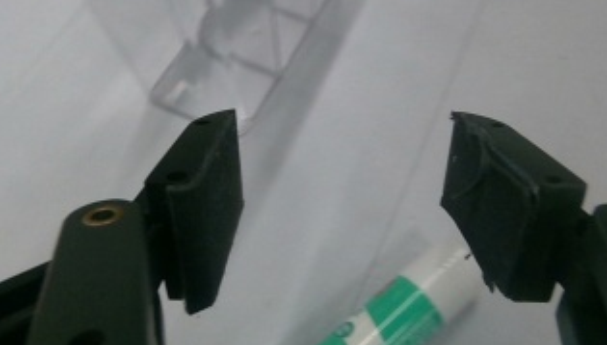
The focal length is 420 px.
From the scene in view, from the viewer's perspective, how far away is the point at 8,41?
0.808 feet

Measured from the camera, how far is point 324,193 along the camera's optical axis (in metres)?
0.199

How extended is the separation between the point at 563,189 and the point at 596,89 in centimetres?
18.4

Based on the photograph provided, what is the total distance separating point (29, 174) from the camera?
0.210m

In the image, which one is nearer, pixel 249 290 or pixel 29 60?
pixel 249 290

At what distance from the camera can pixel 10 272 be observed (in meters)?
0.189

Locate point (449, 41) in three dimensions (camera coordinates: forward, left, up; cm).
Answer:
(23.4, -8.2, 7.4)

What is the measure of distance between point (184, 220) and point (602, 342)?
7.6 centimetres

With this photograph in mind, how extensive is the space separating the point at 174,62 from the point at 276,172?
3.48 inches

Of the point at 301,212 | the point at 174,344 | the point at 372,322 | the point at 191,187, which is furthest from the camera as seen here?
the point at 301,212

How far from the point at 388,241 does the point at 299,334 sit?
5.6cm

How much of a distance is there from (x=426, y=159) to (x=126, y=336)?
6.86 inches

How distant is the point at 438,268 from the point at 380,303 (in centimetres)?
2.6

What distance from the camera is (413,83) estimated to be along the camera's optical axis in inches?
8.78

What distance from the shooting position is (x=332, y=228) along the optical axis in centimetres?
19.2

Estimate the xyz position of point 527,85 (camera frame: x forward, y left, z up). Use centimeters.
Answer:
(22.0, -12.0, 4.6)

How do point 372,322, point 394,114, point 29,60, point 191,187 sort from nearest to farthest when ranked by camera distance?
point 191,187
point 372,322
point 394,114
point 29,60

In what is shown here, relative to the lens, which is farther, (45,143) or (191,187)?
(45,143)

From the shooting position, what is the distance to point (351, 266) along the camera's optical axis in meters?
0.184

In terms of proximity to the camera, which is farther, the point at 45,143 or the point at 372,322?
the point at 45,143

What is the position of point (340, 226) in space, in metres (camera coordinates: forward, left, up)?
(0.192, -0.017, -0.025)

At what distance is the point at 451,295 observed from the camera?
15.4cm

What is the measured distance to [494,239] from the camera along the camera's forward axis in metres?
0.090
